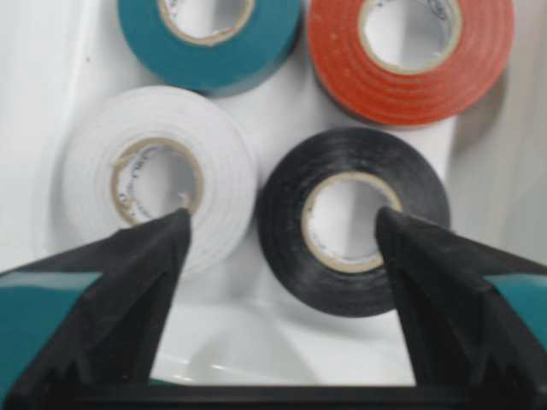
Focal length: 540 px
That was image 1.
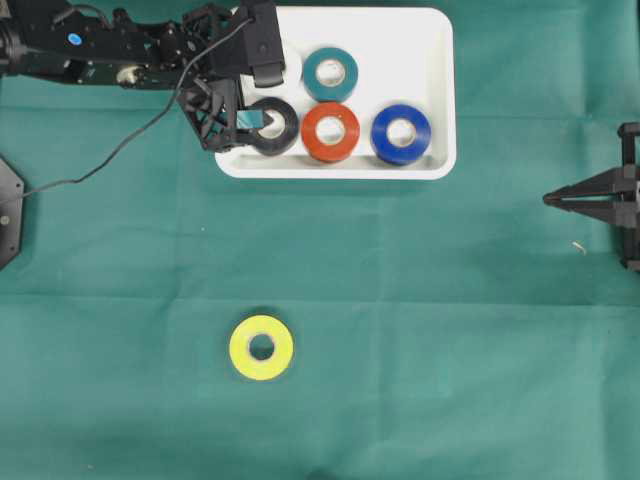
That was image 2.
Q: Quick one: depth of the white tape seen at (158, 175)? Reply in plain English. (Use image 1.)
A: Its depth is about 22.3 cm.
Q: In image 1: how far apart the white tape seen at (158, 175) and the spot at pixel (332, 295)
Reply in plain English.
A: It comes to 8.5 cm.
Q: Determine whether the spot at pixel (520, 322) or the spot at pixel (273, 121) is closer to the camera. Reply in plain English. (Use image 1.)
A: The spot at pixel (520, 322) is closer.
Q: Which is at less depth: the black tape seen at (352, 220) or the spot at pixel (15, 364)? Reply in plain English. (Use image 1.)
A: The spot at pixel (15, 364) is nearer.
